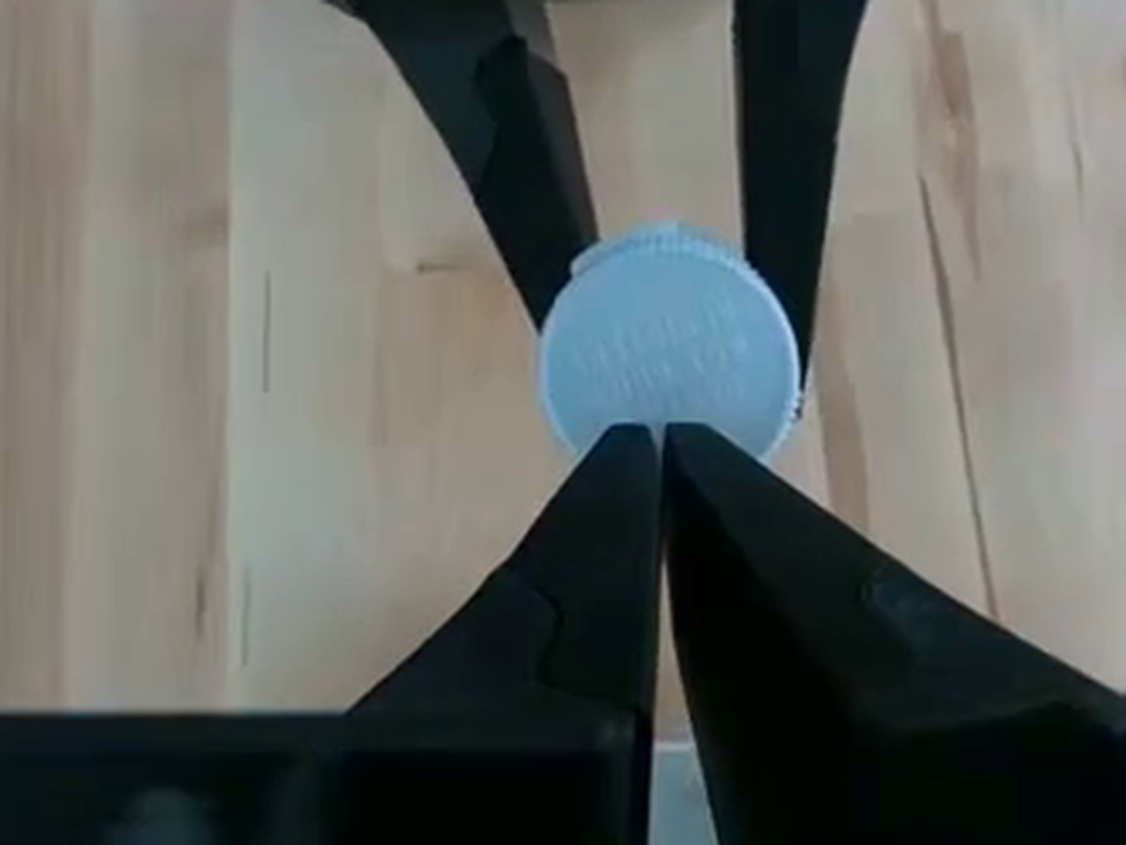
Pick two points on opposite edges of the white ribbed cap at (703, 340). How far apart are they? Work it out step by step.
Real size ≈ 2.5 cm
Edges: (542, 338), (793, 342)
Size in the image = sqrt((793 - 542)^2 + (342 - 338)^2) = 251 px
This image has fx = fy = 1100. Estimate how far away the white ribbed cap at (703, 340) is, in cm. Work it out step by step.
Distance from the camera = focal length * real size / size in the image = 1100 * 2.5 / 251 = 11.0 cm
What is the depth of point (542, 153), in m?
0.130
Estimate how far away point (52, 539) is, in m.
0.306
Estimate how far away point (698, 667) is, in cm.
9.2
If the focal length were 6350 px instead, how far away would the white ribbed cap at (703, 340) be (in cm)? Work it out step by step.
Distance from the camera = focal length * real size / size in the image = 6350 * 2.5 / 251 = 63.2 cm
